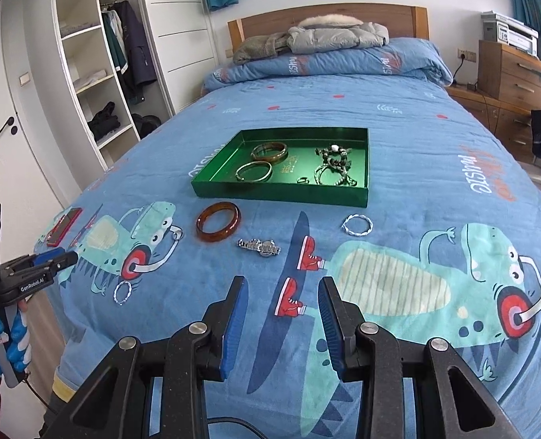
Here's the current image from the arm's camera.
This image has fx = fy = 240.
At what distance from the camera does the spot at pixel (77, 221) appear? ~21.0 inches
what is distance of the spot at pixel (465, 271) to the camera ~8.4 inches
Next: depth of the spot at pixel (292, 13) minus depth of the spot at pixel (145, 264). ~38.4 inches
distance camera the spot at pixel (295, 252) ~11.8 inches
